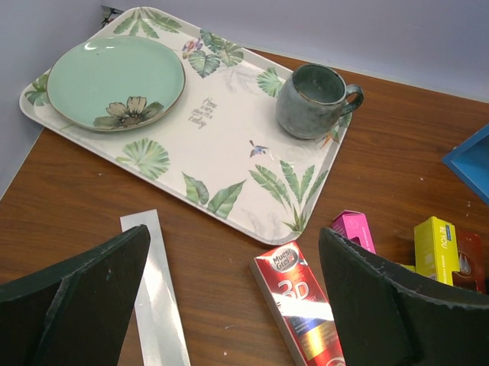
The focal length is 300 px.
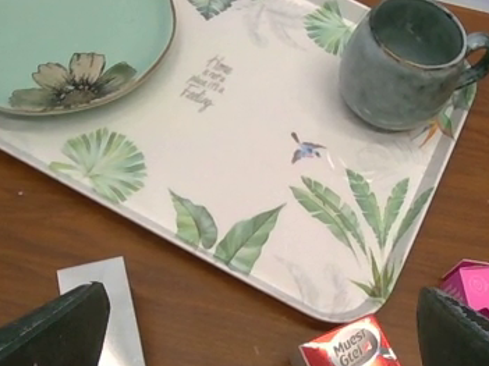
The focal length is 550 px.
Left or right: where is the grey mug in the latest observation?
Right.

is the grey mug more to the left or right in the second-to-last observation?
Right.

